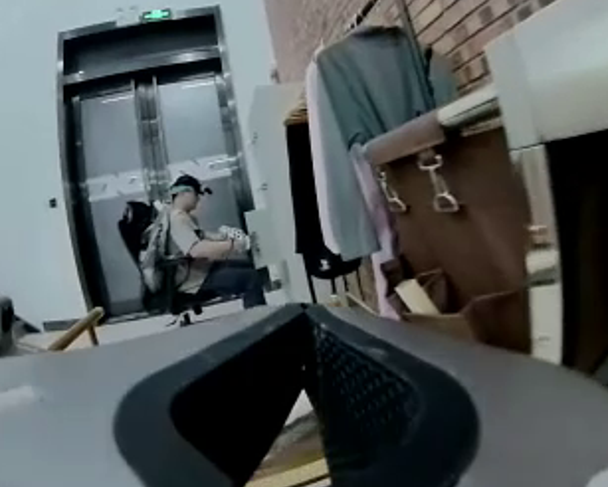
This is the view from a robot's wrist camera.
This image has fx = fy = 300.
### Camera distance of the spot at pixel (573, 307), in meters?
About 0.175 meters

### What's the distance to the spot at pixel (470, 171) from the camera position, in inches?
About 9.5 inches

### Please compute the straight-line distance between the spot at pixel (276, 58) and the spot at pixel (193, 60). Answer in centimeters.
About 92.7 centimeters

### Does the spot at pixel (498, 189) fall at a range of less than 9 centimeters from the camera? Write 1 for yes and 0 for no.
0

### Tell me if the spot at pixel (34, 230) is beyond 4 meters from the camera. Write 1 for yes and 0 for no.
0

